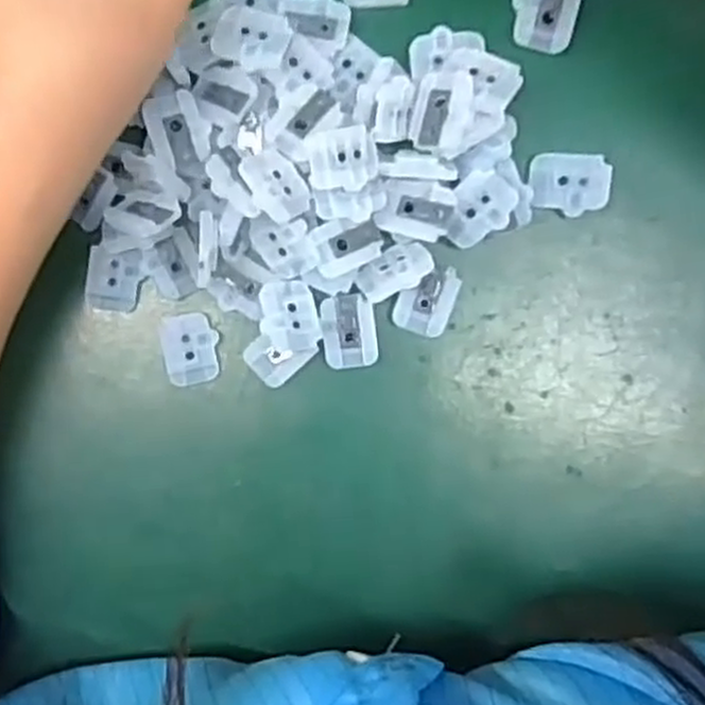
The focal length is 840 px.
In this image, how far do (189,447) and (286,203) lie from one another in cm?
7.9

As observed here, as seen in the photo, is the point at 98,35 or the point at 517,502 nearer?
the point at 98,35

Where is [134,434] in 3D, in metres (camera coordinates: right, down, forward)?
(-0.067, 0.025, 0.250)

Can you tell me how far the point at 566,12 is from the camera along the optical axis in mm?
253

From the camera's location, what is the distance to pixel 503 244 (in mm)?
256

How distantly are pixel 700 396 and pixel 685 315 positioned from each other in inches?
0.93

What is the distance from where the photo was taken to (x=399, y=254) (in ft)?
0.822

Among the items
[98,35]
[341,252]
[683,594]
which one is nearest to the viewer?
[98,35]

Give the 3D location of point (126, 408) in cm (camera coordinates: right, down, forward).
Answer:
(-7.0, 1.7, 25.0)

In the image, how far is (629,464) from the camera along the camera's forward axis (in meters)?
0.264

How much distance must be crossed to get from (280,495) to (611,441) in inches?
3.82

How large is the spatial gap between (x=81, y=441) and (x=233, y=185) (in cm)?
9.2

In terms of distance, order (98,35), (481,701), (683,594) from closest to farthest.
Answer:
(98,35)
(481,701)
(683,594)

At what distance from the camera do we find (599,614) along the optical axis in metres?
0.268

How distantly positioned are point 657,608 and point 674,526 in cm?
2.6

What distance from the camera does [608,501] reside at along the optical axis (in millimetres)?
264

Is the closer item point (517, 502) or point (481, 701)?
point (481, 701)

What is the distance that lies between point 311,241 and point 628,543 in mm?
129

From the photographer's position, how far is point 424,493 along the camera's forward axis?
258 mm

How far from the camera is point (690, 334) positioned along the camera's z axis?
0.263 metres

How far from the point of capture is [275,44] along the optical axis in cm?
23.4

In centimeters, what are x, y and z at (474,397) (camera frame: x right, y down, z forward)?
(3.4, 1.3, 25.9)
